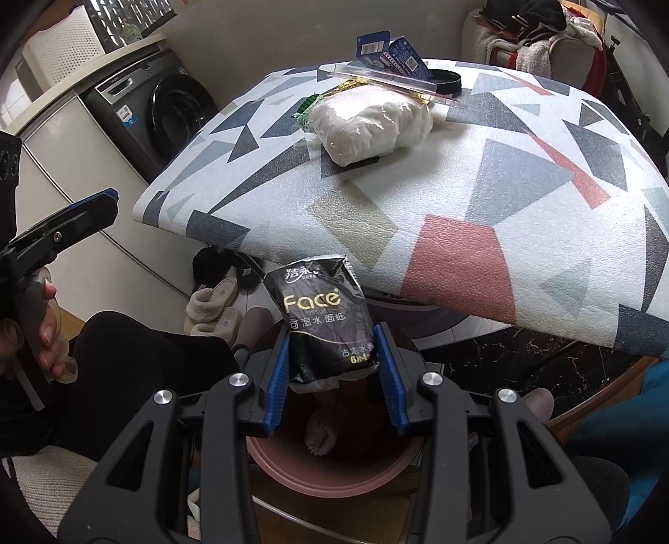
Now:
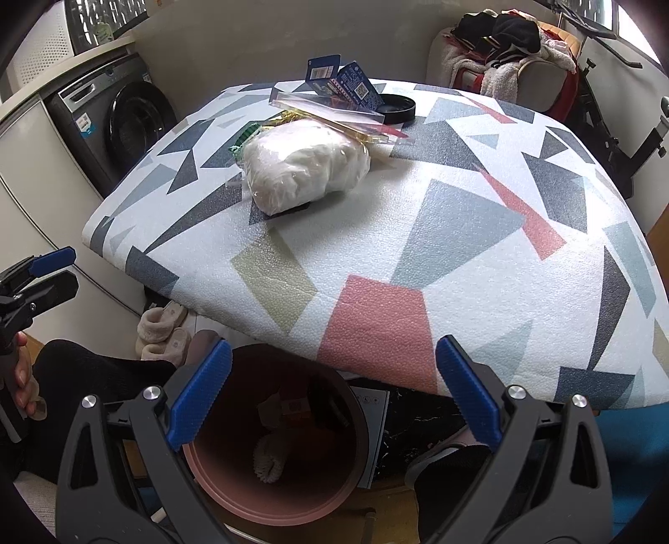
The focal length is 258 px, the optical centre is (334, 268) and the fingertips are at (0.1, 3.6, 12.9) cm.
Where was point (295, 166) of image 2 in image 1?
[368, 120]
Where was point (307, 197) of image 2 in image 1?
[379, 148]
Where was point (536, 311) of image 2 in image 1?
[592, 251]
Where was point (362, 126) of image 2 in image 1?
[419, 91]
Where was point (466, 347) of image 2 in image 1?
[538, 278]
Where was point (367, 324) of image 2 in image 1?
[448, 255]
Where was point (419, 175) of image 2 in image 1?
[475, 136]
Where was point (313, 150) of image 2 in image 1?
[383, 107]
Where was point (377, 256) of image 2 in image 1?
[449, 199]
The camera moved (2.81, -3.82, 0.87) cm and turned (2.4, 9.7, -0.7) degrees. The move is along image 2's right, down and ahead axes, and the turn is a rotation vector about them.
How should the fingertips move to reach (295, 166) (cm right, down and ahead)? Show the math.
In image 1: (368, 120)
Lens distortion: too large to triangulate
Depth by eye: about 19.2 cm
Right of the camera: about -3.2 cm
Down from the camera: about -8.0 cm
Offset = (right, down, depth) - fingertips = (-3.2, -8.0, 19.2) - (0.1, 3.6, 12.9) = (-3.3, -11.6, 6.3) cm
Between the fingers? no
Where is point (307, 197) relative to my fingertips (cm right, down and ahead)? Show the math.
In image 1: (379, 148)
Lens distortion: too large to triangulate
Depth by eye: about 20.9 cm
Right of the camera: about -2.3 cm
Down from the camera: about -5.9 cm
Offset = (right, down, depth) - fingertips = (-2.3, -5.9, 20.9) - (0.1, 3.6, 12.9) = (-2.4, -9.5, 8.0) cm
Between the fingers? no
